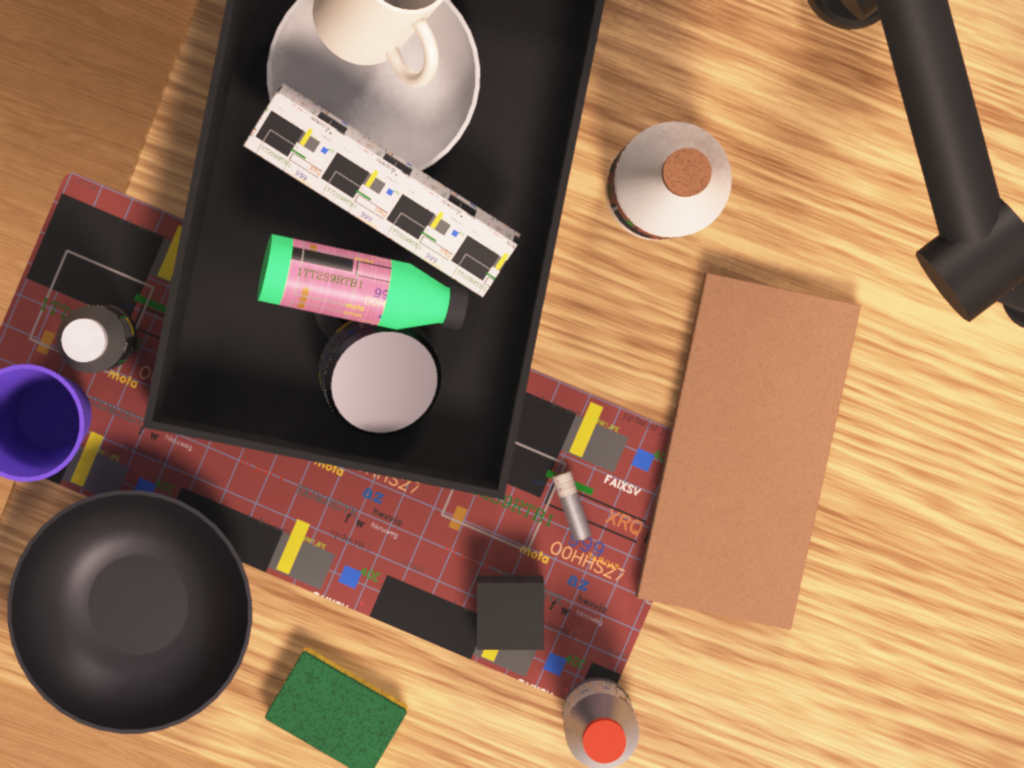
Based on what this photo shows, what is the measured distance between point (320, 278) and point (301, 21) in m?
0.201

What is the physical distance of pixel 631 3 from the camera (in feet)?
6.257

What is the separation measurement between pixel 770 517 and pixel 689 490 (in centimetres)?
6.2

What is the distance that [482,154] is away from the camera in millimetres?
1907

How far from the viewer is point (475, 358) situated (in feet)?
6.278

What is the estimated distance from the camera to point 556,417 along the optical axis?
75.54 inches

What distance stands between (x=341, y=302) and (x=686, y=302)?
26.5 cm

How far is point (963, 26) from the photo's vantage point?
1.910 meters

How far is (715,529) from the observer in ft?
6.236

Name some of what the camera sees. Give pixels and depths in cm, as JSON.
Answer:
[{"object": "bowl", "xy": [129, 612], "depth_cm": 191.8}, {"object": "battery", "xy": [572, 505], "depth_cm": 190.7}]

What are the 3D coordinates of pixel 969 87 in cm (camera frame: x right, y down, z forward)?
(26.9, -17.5, 153.7)

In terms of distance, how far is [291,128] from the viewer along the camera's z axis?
1.823 m

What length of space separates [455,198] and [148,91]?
3.231ft

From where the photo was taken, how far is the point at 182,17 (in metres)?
2.752

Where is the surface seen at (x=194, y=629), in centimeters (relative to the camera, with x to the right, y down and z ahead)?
(-23.3, 18.0, 191.8)
